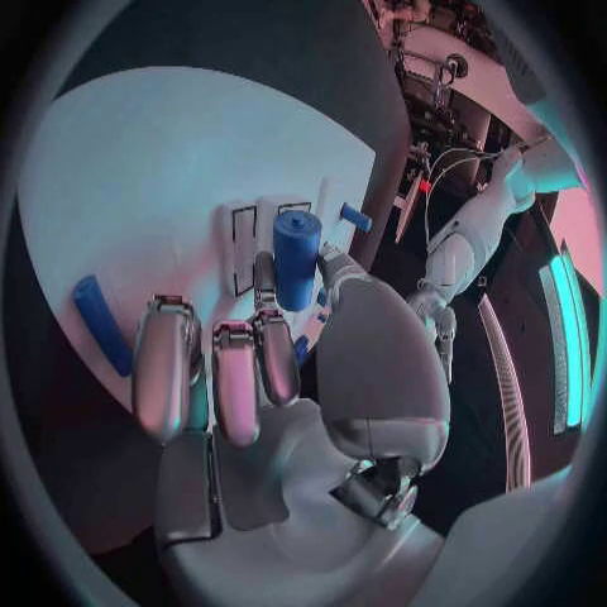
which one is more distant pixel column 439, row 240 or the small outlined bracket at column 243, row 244 pixel column 439, row 240
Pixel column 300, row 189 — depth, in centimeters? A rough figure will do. 14
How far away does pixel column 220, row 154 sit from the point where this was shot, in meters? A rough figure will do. 0.08
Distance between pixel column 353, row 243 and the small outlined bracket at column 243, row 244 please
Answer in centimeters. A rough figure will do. 29
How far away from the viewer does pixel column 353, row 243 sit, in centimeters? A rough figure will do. 34
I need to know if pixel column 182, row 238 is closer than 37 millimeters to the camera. no
